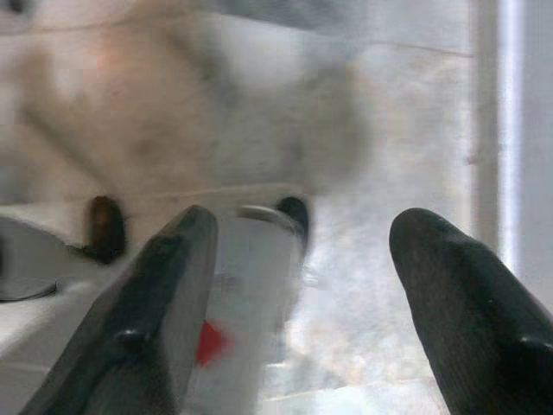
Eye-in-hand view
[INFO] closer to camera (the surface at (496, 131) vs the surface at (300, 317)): the surface at (496, 131)
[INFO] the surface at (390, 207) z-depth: 23.5 inches
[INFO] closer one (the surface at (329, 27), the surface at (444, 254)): the surface at (444, 254)
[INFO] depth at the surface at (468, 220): 23.1 inches
